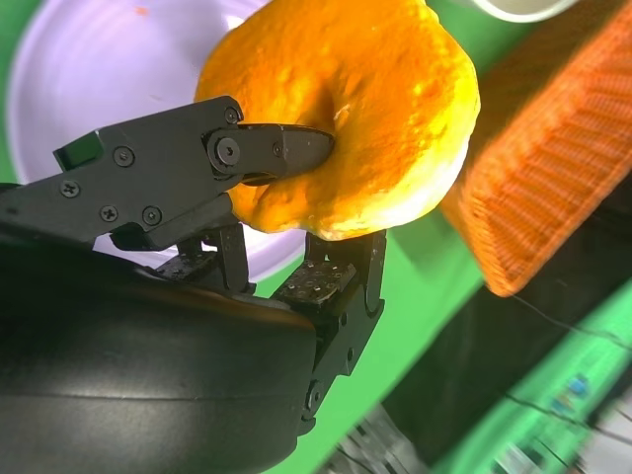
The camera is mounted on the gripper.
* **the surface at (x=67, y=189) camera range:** 7.9 centimetres
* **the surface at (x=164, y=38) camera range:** 19.2 centimetres
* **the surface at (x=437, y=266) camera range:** 41.8 centimetres
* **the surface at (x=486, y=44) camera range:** 32.1 centimetres
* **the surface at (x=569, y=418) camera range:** 78.3 centimetres
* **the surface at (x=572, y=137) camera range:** 40.1 centimetres
